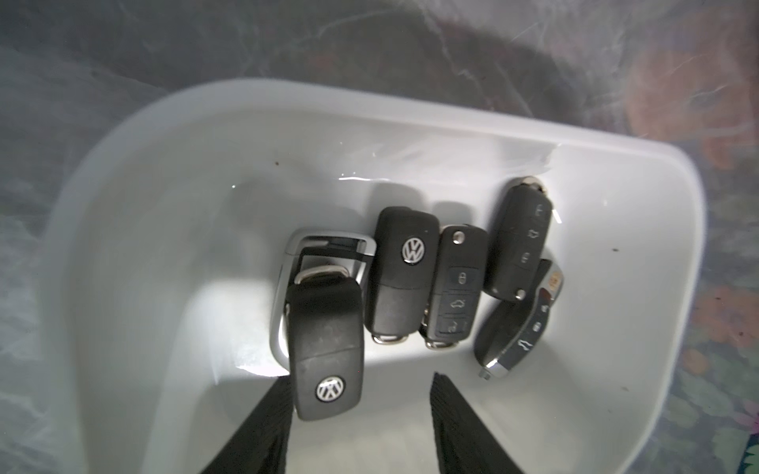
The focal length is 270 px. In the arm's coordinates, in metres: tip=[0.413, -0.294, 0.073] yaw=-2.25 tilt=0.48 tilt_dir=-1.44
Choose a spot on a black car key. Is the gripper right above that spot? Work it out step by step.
Black car key: pixel (327, 348)
Spot straight below the gripper: (351, 357)
Offset right in the image ≈ -0.011 m
Offset up in the image ≈ 0.005 m
Image right, in the arm's axes = (cos(yaw), sin(yaw)) = (cos(-2.25), sin(-2.25)) = (-0.628, -0.778)
Image up, in the arm's axes = (-sin(yaw), cos(yaw)) = (0.778, -0.628)
Move = offset right * image right + offset up * image up = -0.011 * (-0.628, -0.778) + 0.005 * (0.778, -0.628) = (0.011, 0.005) m
Goal = tip + move = (0.413, -0.294) + (0.011, 0.005) = (0.424, -0.289) m
Length of the move = sqrt(0.011^2 + 0.005^2) = 0.012 m
Lined up (within 0.02 m)? 0.012 < 0.02, so yes
